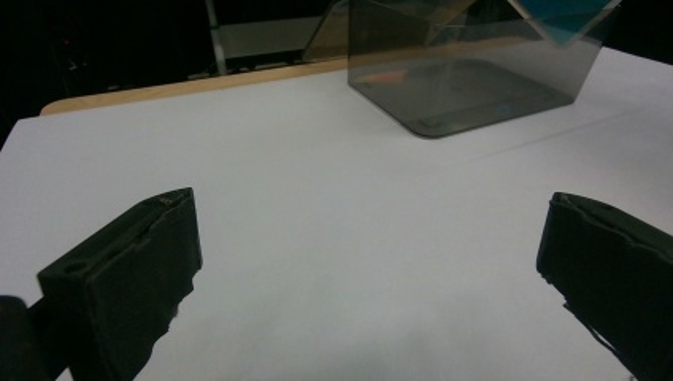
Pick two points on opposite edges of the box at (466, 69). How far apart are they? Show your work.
Actual span ≈ 25.3 cm
Opposite edges: (349, 69), (589, 69)
Span in pixels = 589 - 349 = 240 px
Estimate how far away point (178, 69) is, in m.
1.531
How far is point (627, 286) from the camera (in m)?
0.065
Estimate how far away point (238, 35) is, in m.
1.610
